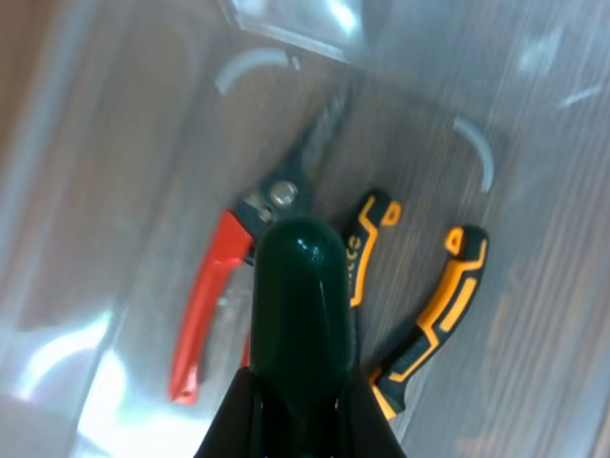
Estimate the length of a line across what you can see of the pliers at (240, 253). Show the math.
Physical span ≈ 16.3 cm
Opposite edges: (171, 369), (336, 95)
Span in pixels = √((336 - 171)² + (369 - 95)²) = 320 px
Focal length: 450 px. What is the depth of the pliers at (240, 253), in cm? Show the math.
Depth = focal length · physical span / span in pixels = 450 · 16.3 / 320 = 22.9 cm
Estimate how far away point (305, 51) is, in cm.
22.9
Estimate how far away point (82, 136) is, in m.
0.236
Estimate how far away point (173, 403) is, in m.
0.238
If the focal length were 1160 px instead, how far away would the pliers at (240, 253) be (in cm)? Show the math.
Depth = focal length · physical span / span in pixels = 1160 · 16.3 / 320 = 59.1 cm
